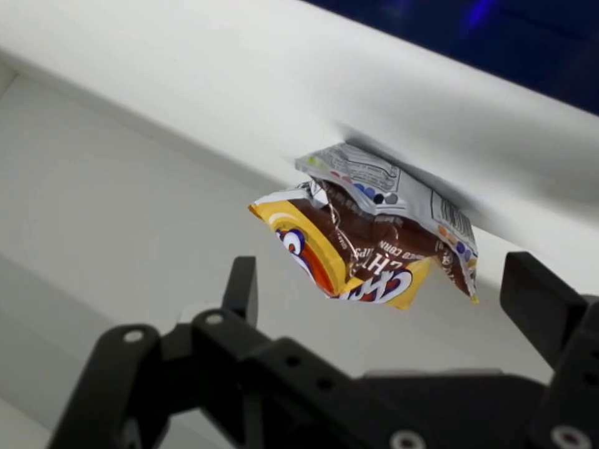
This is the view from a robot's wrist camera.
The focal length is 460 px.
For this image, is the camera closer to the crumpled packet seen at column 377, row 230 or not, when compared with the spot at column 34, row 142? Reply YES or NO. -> YES
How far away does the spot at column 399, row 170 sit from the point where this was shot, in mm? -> Roughly 244 millimetres.
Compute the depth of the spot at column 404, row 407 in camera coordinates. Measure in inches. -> Roughly 3.4 inches from the viewpoint.
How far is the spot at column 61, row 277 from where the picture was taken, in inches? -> 18.8 inches or so.
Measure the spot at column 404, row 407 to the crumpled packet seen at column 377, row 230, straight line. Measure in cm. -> I get 14.8 centimetres.
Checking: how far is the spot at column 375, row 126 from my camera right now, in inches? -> Roughly 8.5 inches from the viewpoint.
